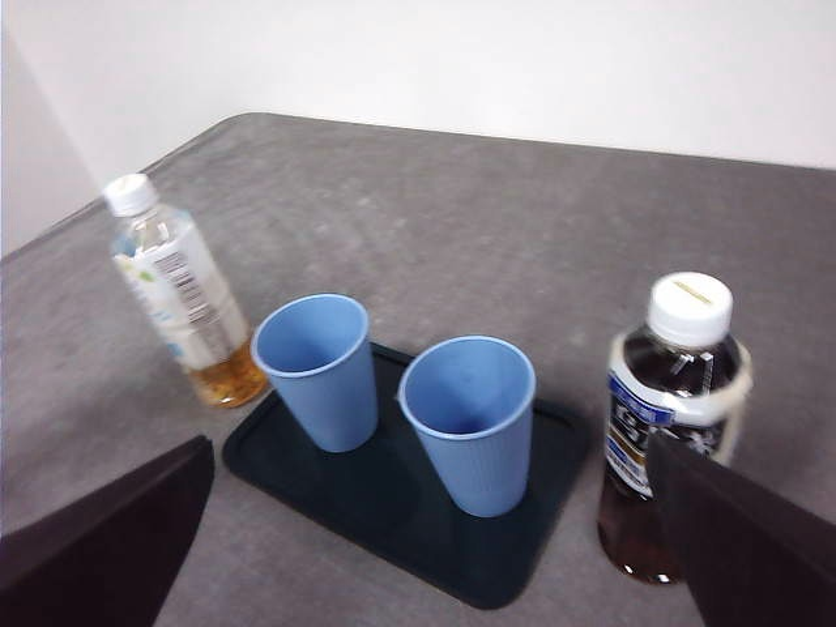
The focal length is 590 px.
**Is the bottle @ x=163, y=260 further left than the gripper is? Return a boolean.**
True

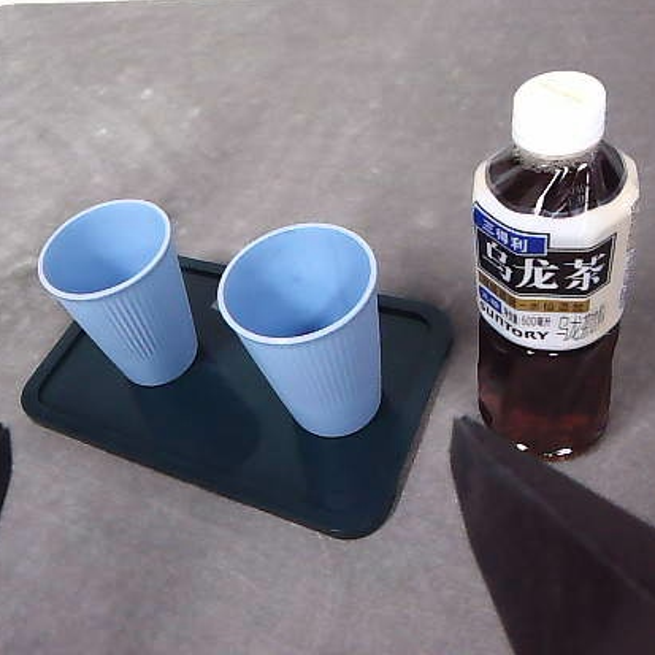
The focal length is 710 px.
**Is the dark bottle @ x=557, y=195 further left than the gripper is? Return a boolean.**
False

